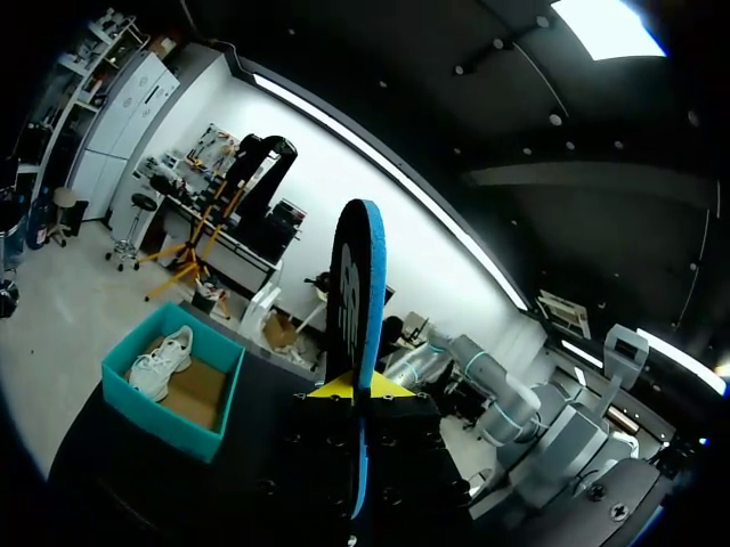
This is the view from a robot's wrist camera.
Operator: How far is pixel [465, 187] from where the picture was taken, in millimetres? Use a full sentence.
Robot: Pixel [465, 187] sits 3033 millimetres from the camera.
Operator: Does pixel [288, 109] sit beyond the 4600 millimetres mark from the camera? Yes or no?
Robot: No.
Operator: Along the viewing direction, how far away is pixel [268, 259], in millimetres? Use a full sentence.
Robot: Pixel [268, 259] is at a depth of 2519 millimetres.
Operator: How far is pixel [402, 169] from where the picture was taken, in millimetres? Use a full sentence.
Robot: The distance between the lens and pixel [402, 169] is 2720 millimetres.
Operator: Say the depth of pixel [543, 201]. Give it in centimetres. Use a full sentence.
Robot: Pixel [543, 201] sits 236.2 centimetres from the camera.
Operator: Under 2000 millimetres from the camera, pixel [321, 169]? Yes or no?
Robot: No.
